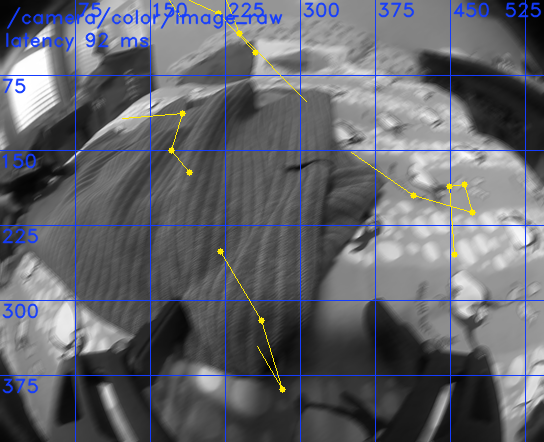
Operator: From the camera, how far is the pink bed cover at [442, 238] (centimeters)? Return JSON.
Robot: {"answer_cm": 12.2}
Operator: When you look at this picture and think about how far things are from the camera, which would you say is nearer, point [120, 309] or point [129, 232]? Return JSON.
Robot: {"answer": "point [120, 309]"}
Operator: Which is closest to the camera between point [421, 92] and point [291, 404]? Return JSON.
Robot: {"answer": "point [291, 404]"}
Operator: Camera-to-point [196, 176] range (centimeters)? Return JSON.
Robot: {"answer_cm": 12.7}
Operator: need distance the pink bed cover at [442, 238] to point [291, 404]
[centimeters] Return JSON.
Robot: {"answer_cm": 15.0}
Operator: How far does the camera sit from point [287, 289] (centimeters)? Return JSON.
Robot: {"answer_cm": 8.6}
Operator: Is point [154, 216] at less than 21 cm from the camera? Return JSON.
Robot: {"answer": true}
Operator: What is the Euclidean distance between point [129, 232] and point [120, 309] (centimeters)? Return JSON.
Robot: {"answer_cm": 5.1}
